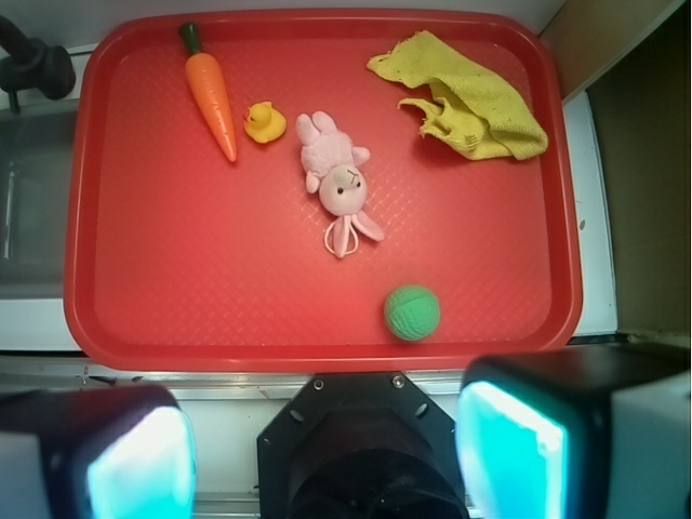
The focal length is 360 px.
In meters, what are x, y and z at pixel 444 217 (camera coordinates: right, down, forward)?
(0.093, -0.038, 0.284)

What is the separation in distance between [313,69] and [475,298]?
0.766 feet

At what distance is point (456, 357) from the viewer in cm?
26.3

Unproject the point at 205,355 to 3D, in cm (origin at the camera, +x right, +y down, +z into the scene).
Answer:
(-9.3, 6.8, 26.8)

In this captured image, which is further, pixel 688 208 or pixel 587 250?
pixel 587 250

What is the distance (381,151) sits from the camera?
0.951 ft

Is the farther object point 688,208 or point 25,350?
point 25,350

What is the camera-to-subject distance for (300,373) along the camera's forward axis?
0.281 m

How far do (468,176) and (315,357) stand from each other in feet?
0.620

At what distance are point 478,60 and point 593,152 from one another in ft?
0.439

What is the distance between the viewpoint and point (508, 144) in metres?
0.277

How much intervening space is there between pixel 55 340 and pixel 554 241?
1.378 ft

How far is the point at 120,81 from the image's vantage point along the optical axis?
0.299 meters

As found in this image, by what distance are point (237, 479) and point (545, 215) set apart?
32.9 centimetres

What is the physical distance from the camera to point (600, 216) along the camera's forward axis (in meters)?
0.302

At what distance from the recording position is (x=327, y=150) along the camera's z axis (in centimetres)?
25.8

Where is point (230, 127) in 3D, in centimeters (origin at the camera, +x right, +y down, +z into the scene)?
(-7.8, -11.0, 28.1)

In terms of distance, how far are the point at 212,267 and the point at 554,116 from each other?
0.304m

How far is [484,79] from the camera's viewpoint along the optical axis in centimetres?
26.9

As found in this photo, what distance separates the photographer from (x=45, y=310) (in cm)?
28.8

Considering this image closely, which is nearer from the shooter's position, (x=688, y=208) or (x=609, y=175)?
(x=688, y=208)
